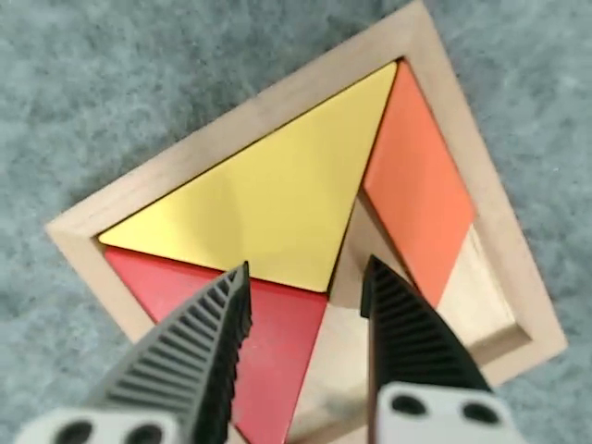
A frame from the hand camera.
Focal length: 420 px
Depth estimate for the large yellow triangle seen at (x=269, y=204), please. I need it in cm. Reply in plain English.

The range from the camera to the large yellow triangle seen at (x=269, y=204) is 11.4 centimeters.

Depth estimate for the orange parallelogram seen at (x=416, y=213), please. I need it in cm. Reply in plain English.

The range from the camera to the orange parallelogram seen at (x=416, y=213) is 11.8 centimeters.

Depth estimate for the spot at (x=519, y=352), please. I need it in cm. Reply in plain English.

The range from the camera to the spot at (x=519, y=352) is 13.7 centimeters.

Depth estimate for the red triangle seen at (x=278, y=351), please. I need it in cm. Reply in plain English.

The range from the camera to the red triangle seen at (x=278, y=351) is 12.8 centimeters.

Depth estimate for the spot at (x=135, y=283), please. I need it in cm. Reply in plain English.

The range from the camera to the spot at (x=135, y=283) is 11.9 centimeters.

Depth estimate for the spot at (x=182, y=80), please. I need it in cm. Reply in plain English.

The range from the camera to the spot at (x=182, y=80) is 11.5 centimeters.

